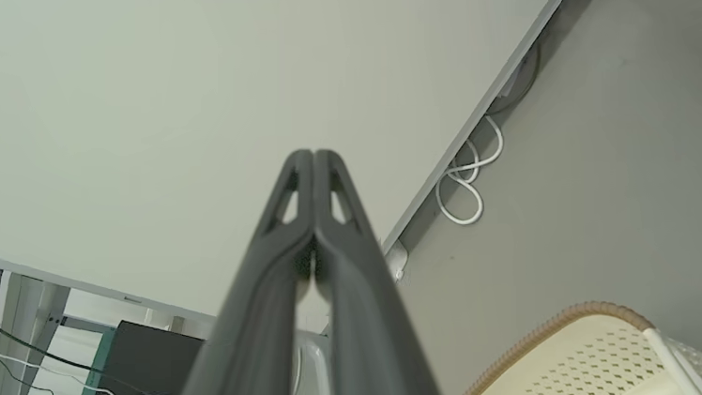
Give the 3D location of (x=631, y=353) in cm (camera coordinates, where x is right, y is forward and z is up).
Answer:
(27.0, 47.7, -15.0)

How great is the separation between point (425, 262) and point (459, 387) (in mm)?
248

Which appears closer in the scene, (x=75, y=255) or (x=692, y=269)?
(x=692, y=269)

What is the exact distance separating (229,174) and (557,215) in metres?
0.528

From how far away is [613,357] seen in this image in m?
0.484

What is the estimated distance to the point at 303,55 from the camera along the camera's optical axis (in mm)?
694

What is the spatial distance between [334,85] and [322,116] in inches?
2.32

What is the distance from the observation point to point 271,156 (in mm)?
793

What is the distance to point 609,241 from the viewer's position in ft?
1.982

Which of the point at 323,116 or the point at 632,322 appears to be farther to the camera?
the point at 323,116

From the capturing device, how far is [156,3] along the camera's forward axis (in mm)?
612

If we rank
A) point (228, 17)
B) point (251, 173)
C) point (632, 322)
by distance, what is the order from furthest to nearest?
1. point (251, 173)
2. point (228, 17)
3. point (632, 322)

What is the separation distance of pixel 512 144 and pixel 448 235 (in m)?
0.211

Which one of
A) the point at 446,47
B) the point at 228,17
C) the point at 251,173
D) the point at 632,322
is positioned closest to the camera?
the point at 632,322

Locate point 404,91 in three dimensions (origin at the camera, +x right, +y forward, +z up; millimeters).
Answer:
(87, 756, 176)

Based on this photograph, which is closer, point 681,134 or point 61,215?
point 681,134

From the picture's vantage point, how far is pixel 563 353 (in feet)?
1.579

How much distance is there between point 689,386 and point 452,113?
1.768ft

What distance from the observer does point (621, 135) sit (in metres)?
0.626

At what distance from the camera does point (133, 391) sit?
1874 mm

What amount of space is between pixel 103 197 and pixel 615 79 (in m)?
0.845

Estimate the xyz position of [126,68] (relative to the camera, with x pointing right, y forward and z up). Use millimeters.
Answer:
(-346, 662, 197)

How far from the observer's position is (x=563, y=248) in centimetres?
66.5
